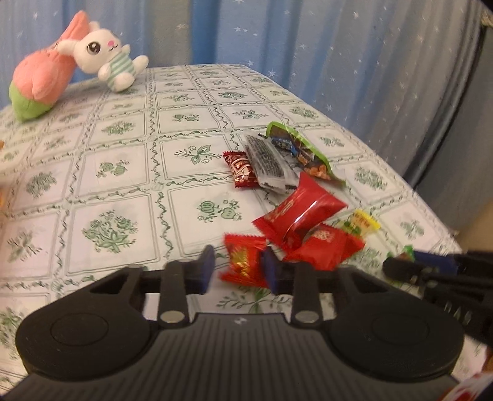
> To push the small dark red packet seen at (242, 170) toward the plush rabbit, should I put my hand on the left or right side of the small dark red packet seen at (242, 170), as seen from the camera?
Right
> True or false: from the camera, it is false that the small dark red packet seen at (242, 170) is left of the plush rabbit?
True
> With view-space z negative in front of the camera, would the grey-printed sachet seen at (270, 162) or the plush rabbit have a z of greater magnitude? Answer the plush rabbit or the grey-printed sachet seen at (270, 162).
The plush rabbit
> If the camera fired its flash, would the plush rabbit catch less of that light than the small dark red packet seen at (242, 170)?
Yes
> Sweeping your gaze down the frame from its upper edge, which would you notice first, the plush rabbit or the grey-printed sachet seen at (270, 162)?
The plush rabbit
